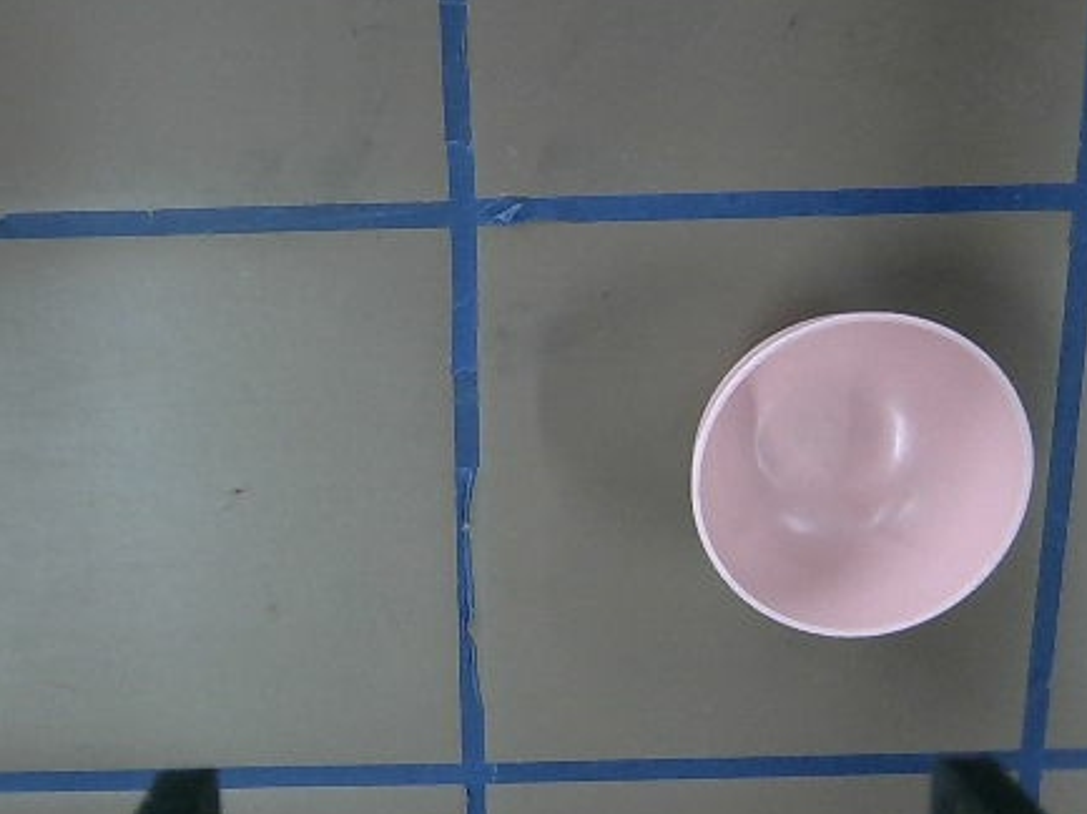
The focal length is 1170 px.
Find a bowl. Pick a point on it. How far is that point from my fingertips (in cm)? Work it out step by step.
Where the fingertips would meet: pixel (569, 790), depth ≈ 16.0 cm
Bowl: pixel (864, 448), depth ≈ 45.6 cm
Ahead = object depth - fingertip depth = 45.6 - 16.0 = 29.6 cm
Right of the fingertips ≈ 13.8 cm
Down from the fingertips ≈ -2.7 cm
Distance = √(ahead² + right² + down²) = √(29.6² + 13.8² + (-2.7)²) = 32.8 cm
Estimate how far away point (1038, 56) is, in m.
0.427
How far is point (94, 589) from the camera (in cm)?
47.5
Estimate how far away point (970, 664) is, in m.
0.484
